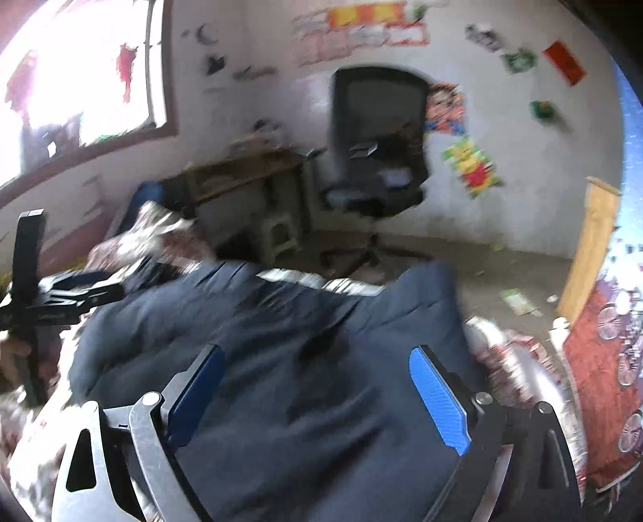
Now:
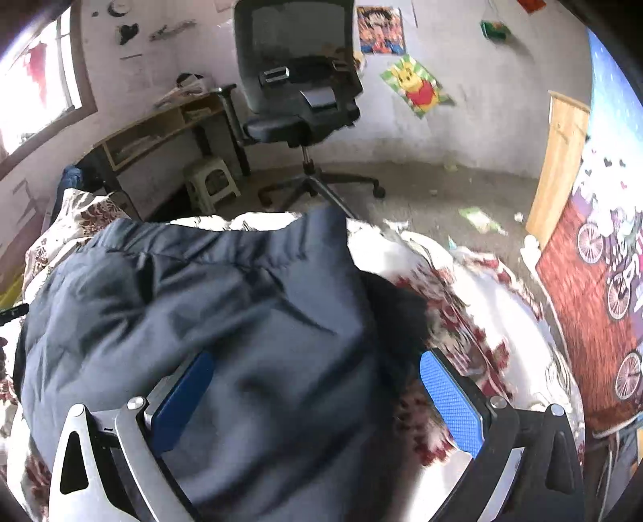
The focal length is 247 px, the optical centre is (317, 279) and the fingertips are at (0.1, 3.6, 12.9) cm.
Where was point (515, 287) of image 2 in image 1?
[541, 361]
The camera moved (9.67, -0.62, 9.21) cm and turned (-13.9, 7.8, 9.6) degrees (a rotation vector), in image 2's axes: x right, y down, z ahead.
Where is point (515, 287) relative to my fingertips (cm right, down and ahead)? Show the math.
Match in image 1: (541, 361)
Lens distortion: too large to triangulate
Depth by eye: about 23.2 cm
Right of the camera: about 24.5 cm
Down from the camera: about 1.0 cm
From the fingertips = (right, down, depth) - fingertips = (24.5, 1.0, 23.2) - (0.1, 3.6, 12.9) = (24.4, -2.6, 10.3) cm
Between the fingers? no
